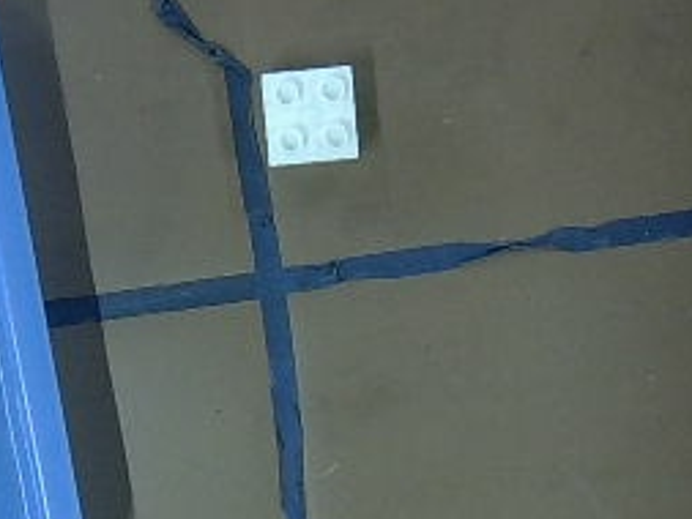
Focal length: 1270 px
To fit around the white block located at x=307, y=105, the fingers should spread 3 centimetres.
